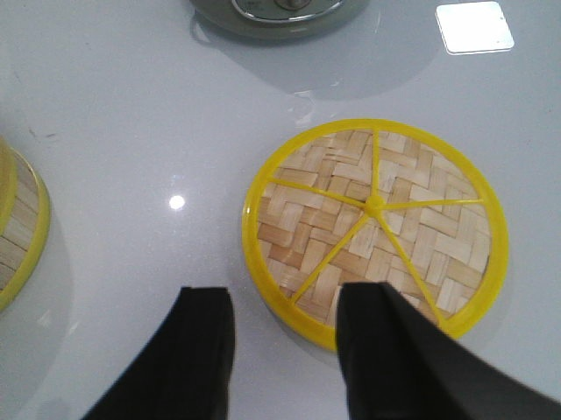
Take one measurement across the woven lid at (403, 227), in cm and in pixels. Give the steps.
Actual span ≈ 21.8 cm
Edges: (244, 243), (503, 218)
Span in pixels = √((503 - 244)² + (243 - 218)²) = 260 px
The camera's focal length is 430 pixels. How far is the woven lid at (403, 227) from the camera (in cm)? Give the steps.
Distance from the camera = focal length × actual span / span in pixels = 430 × 21.8 / 260 = 36.1 cm
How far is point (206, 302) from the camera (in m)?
0.10
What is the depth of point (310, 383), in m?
0.33
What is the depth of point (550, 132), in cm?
42.4
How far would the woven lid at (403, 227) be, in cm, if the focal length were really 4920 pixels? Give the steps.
Distance from the camera = focal length × actual span / span in pixels = 4920 × 21.8 / 260 = 412.5 cm
